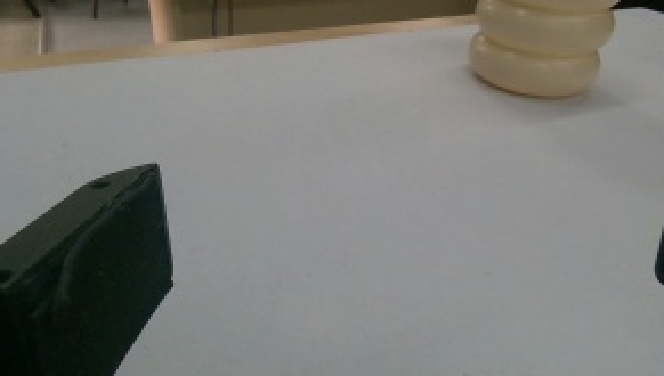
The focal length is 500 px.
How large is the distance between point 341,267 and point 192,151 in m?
0.127

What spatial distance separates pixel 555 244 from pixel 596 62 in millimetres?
214

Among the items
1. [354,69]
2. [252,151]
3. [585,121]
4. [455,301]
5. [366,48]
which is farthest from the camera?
[366,48]

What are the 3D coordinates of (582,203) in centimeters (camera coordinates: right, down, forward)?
(13.3, 0.9, 25.5)

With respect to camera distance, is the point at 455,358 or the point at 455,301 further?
the point at 455,301

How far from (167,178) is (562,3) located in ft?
0.915

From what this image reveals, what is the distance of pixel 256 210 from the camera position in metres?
0.243

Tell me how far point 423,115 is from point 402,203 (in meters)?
0.111

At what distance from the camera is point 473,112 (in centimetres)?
34.6

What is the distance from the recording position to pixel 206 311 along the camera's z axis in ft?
0.620

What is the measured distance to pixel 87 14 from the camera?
2.993m

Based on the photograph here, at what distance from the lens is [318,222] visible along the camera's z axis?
0.773ft

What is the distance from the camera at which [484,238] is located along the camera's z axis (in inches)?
9.01

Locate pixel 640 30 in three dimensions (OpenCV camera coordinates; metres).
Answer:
(0.355, -0.182, 0.543)

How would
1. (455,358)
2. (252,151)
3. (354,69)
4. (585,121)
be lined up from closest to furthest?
(455,358) → (252,151) → (585,121) → (354,69)

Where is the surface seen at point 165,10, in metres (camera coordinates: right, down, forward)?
(-0.528, -0.567, 1.588)

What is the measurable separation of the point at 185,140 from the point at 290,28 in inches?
57.95

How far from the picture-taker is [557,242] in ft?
0.745

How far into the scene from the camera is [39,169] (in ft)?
0.882

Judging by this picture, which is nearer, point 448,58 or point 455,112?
point 455,112

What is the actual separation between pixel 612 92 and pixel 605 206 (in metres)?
0.185

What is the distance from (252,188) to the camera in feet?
0.850

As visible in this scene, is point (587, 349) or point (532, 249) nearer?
point (587, 349)
